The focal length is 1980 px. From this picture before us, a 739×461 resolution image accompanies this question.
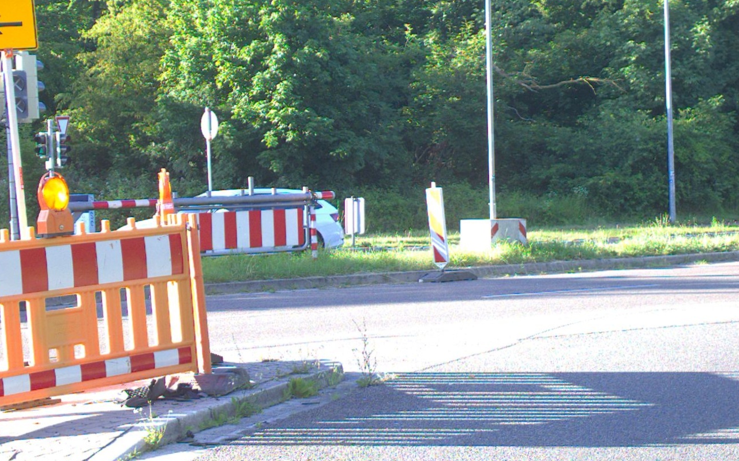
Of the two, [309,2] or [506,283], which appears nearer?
[506,283]

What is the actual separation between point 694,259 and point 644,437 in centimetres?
1978

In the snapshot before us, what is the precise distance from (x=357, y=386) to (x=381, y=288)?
12028mm

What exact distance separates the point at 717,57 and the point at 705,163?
4.11 m

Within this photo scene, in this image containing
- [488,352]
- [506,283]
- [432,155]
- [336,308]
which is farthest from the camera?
[432,155]

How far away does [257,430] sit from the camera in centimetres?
1136

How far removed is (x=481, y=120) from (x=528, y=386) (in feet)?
152

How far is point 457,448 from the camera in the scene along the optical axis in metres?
10.6

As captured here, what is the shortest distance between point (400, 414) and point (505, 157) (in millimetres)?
49860

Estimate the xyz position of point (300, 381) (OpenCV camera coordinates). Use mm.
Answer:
(-447, 977, 12932)

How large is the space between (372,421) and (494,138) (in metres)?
48.8

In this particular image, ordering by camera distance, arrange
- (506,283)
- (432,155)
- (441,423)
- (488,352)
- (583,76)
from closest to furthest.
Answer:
(441,423) < (488,352) < (506,283) < (432,155) < (583,76)

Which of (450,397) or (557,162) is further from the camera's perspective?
(557,162)

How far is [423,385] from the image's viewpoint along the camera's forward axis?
1353cm

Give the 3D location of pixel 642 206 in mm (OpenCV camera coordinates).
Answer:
(8204, -705, 59151)

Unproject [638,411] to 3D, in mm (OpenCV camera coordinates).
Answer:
(1663, 1112, 12223)

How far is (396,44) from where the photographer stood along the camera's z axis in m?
66.9

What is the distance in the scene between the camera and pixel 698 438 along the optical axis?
36.2 ft

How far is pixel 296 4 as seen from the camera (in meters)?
55.2

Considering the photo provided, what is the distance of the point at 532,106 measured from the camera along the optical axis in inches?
2469

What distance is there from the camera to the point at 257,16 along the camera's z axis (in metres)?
55.7

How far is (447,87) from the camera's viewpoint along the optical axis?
65.2 metres

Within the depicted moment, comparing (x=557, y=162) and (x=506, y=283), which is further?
(x=557, y=162)
